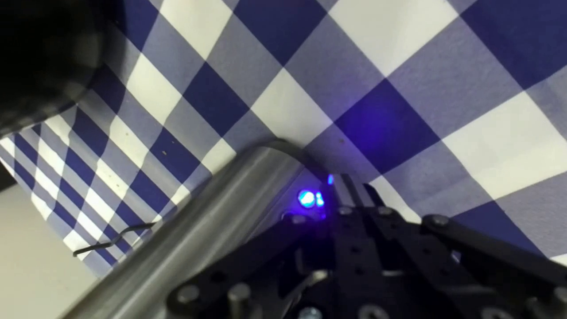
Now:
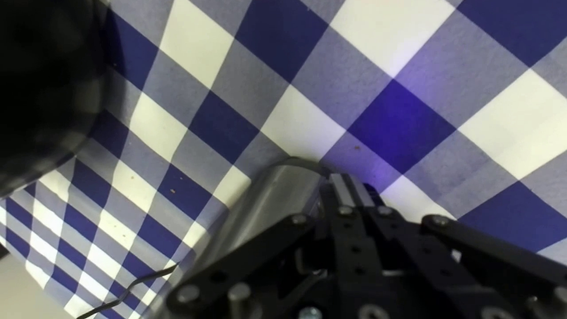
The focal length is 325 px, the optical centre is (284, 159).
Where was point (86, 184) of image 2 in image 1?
[85, 132]
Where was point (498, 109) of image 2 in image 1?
[485, 127]
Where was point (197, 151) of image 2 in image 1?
[189, 118]
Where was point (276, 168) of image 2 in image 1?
[261, 148]
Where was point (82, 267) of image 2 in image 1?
[80, 207]
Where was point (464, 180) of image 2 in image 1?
[440, 190]
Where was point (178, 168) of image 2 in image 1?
[170, 132]
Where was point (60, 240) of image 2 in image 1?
[61, 179]
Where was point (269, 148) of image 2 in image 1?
[258, 126]
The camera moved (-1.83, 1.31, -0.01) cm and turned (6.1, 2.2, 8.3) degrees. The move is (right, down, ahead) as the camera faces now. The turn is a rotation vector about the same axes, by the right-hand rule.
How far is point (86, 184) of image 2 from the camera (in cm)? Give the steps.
Same point in image 1: (85, 132)
Lens distortion: small
With the camera's turn undone = (85, 132) rotated by (-6.1, -2.2, -8.3) degrees = (68, 197)
Parallax in x = 68 - 86 = -18 px
Pixels from centre = 68 - 284 = -216 px
Depth = (focal length * move right - pixels from centre * move ahead) / parallax = (325 * (-1.83) - (-216) * (-0.01)) / (-18) = (-594.75 - 2.16) / (-18) = -596.91 / (-18) = 33.2 cm
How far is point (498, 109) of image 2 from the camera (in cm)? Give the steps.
Same point in image 1: (485, 127)
Lens distortion: small
With the camera's turn undone = (485, 127) rotated by (-6.1, -2.2, -8.3) degrees = (462, 135)
Parallax in x = 462 - 498 = -36 px
Pixels from centre = 462 - 284 = 178 px
Depth = (focal length * move right - pixels from centre * move ahead) / parallax = (325 * (-1.83) - 178 * (-0.01)) / (-36) = (-594.75 - (-1.78)) / (-36) = -592.97 / (-36) = 16.5 cm
